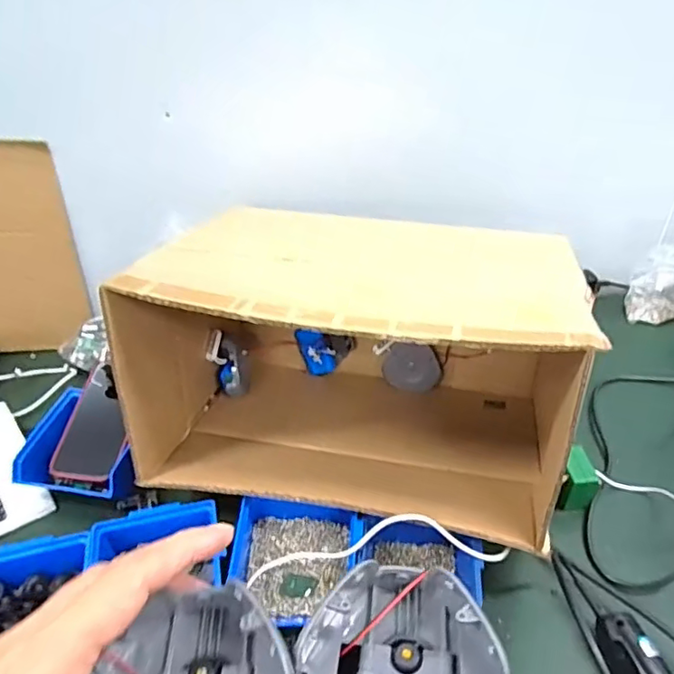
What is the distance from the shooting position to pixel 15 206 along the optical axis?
935mm

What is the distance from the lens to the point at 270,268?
1.835ft

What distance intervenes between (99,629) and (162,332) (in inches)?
16.66

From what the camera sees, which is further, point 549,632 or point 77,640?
point 549,632

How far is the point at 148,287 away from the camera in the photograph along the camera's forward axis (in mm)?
508

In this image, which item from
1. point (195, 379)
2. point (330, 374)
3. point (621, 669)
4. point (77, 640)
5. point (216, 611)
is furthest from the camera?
point (330, 374)

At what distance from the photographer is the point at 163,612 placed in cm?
25.7

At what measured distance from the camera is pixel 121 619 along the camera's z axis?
0.214 meters

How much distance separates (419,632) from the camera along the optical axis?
0.818 feet

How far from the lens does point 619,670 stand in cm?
46.6

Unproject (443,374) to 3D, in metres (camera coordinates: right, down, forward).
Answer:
(0.146, 0.053, 0.769)

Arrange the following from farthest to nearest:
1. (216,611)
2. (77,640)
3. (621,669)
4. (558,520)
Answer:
(558,520) > (621,669) > (216,611) > (77,640)

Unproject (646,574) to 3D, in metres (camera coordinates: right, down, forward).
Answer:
(0.343, 0.263, 0.602)

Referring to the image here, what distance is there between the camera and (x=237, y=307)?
48.6cm

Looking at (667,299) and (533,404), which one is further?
(667,299)

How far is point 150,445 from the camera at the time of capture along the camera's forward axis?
60.2cm

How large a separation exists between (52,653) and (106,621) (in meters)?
0.019

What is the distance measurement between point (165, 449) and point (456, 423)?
0.358 metres

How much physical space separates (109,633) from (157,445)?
42.1cm

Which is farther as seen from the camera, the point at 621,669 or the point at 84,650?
the point at 621,669

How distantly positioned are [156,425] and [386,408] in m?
0.295

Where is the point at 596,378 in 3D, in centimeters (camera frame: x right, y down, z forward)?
(36.7, 6.0, 78.8)

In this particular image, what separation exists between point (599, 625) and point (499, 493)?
151mm
